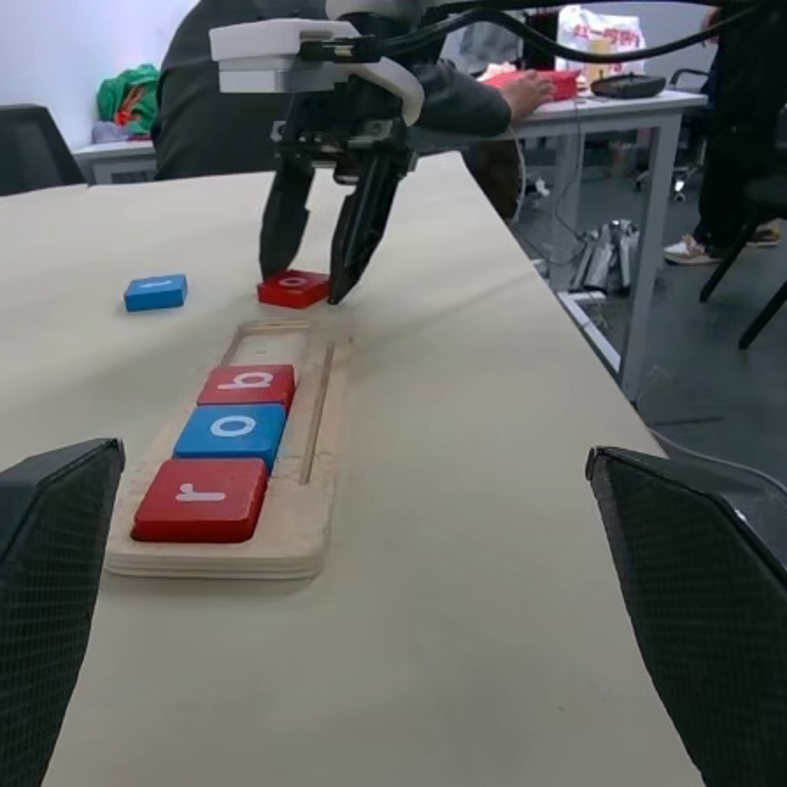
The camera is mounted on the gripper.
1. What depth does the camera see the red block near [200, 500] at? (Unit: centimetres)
18.0
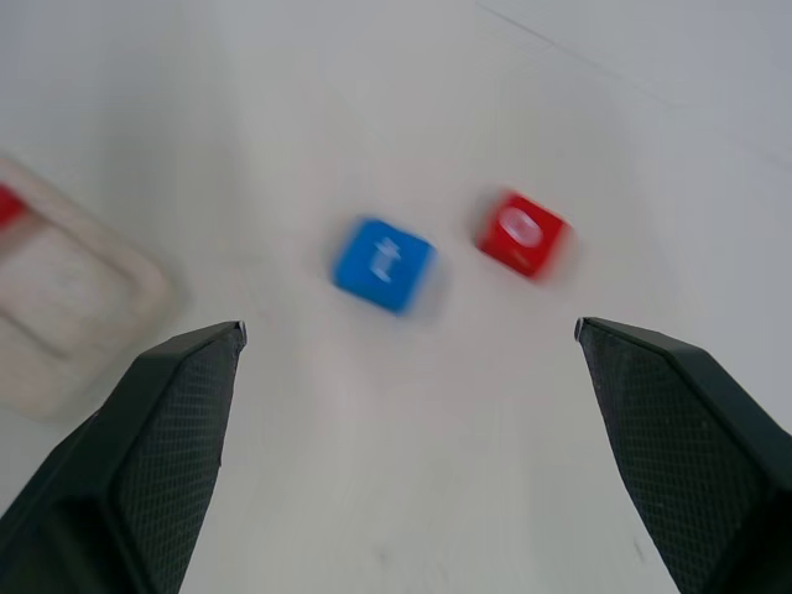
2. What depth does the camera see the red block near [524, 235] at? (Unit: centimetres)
20.6
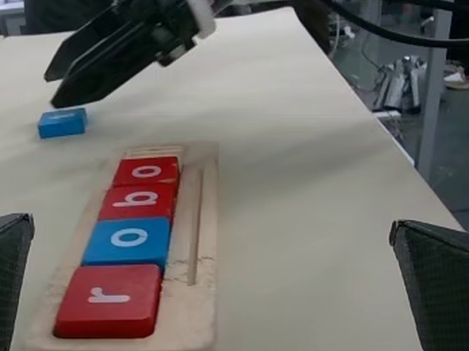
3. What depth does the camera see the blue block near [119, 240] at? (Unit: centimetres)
20.2
